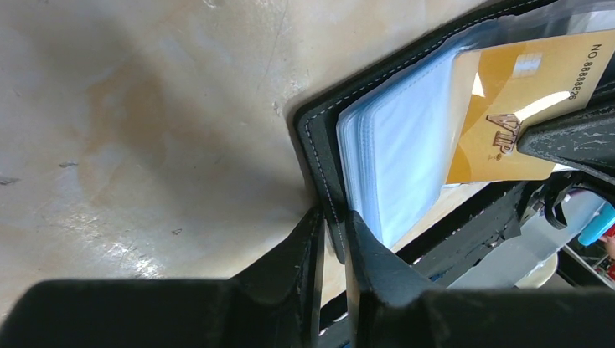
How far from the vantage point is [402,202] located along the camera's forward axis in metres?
0.162

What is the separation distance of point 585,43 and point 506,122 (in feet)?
0.131

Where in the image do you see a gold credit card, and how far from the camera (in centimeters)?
(523, 103), 13.8 centimeters

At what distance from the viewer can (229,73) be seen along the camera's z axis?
0.292ft

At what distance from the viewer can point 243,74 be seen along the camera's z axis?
91 mm

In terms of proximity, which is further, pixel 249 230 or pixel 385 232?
pixel 385 232

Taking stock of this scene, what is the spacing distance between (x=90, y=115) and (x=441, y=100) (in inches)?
4.30

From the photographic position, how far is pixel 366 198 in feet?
0.464

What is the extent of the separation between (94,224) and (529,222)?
420 millimetres

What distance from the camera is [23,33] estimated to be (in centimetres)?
6.4

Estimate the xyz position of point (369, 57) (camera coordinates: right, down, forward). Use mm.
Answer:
(19, -36, 110)

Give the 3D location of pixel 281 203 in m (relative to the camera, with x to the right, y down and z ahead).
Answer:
(-0.009, 0.011, 0.134)

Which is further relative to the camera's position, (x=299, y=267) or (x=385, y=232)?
(x=385, y=232)

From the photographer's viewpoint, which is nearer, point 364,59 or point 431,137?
point 364,59

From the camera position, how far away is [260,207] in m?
0.129

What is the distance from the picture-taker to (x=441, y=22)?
0.117 meters

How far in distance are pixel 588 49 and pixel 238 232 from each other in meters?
0.139

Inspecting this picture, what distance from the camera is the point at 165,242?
11.5 centimetres
